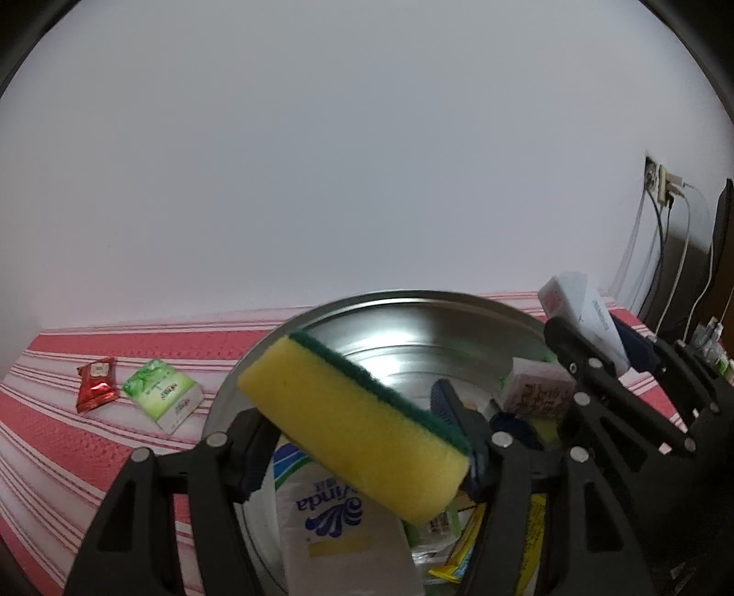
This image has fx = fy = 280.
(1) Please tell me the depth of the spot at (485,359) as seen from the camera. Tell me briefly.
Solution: Somewhere near 24.6 centimeters.
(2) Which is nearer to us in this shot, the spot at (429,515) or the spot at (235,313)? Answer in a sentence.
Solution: The spot at (429,515) is in front.
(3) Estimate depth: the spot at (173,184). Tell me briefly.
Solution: Looks like 27.3 centimeters.
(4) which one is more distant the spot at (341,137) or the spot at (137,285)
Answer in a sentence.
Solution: The spot at (137,285) is the more distant one.
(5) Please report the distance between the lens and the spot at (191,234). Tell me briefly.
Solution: About 31.3 centimeters.
